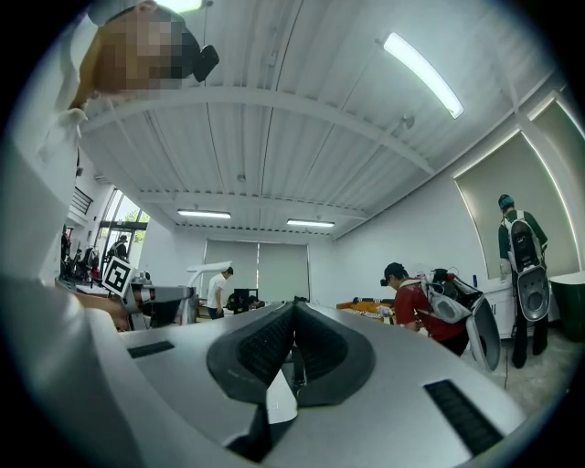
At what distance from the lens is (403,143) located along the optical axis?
1.488 m

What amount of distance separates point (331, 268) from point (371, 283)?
1818 millimetres

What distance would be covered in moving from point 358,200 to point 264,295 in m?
3.913

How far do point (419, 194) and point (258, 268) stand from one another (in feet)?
15.642

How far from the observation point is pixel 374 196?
2.811 meters

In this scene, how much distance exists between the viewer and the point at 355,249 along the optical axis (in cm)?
401.6

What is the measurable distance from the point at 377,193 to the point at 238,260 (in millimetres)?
4400

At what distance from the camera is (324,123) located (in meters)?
1.389

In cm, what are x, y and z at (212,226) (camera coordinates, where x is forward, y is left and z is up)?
(416.3, 272.6, 26.9)

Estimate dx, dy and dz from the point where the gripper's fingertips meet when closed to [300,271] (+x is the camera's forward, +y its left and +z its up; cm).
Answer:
(464.4, -19.6, -124.0)

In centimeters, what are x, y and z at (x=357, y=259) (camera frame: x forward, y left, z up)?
(388.2, -188.3, -74.3)

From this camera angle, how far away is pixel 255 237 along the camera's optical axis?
461.4 centimetres

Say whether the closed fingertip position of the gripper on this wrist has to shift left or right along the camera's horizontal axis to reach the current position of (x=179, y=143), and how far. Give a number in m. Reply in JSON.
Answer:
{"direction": "left", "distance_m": 1.618}

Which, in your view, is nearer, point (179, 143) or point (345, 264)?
point (179, 143)

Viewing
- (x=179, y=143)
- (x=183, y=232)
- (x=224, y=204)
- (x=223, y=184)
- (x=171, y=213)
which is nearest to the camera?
(x=179, y=143)

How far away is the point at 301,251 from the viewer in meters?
4.967

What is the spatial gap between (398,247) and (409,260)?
0.389m

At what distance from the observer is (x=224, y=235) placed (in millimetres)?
4362

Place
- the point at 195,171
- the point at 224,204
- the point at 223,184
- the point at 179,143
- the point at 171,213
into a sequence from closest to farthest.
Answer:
the point at 179,143 → the point at 195,171 → the point at 223,184 → the point at 224,204 → the point at 171,213

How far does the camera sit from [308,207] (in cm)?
307.1

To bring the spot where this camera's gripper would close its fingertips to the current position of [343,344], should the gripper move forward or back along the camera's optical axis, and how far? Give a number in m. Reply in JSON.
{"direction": "back", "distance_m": 0.035}

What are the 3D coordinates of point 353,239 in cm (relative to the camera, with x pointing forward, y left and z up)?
(414.3, -183.7, -14.7)

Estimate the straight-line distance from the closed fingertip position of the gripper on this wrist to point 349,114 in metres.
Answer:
1.929

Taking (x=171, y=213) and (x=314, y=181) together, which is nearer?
(x=314, y=181)

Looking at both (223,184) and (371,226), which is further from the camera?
(371,226)

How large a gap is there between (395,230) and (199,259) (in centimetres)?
557.7

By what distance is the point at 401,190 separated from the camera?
7.849ft
